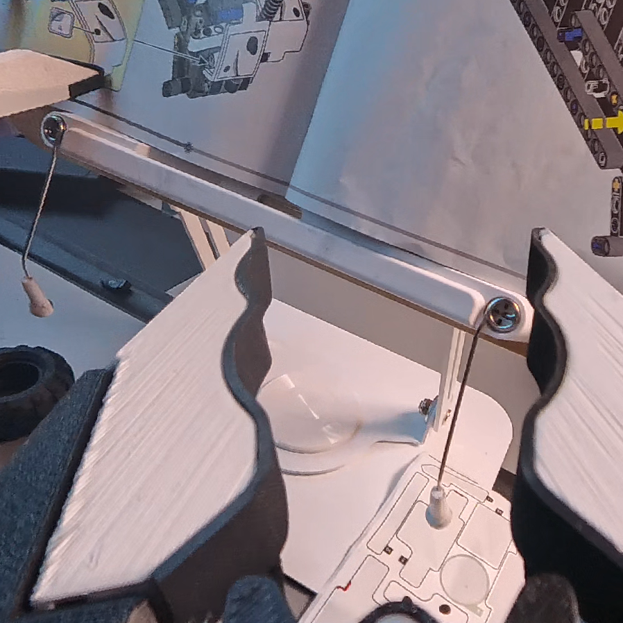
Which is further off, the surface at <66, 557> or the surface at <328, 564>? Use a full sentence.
Between the surface at <66, 557> and the surface at <328, 564>, the one lying at greater depth is the surface at <328, 564>.
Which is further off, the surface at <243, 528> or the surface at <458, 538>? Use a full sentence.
Between the surface at <243, 528> and the surface at <458, 538>, the one lying at greater depth is the surface at <458, 538>.
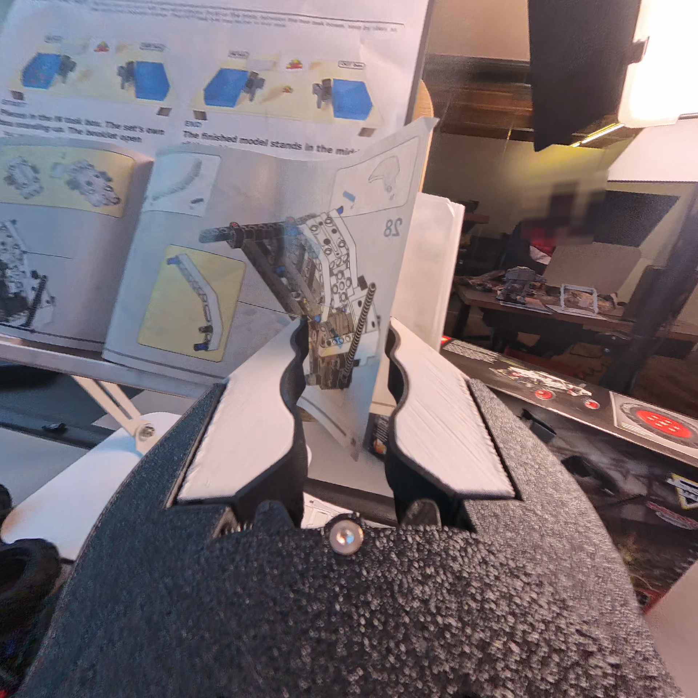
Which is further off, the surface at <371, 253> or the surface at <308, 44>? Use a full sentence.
Between the surface at <371, 253> and the surface at <308, 44>, the one lying at greater depth is the surface at <308, 44>.
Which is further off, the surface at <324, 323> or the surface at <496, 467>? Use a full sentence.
Between the surface at <324, 323> and the surface at <496, 467>, the one lying at greater depth is the surface at <324, 323>.
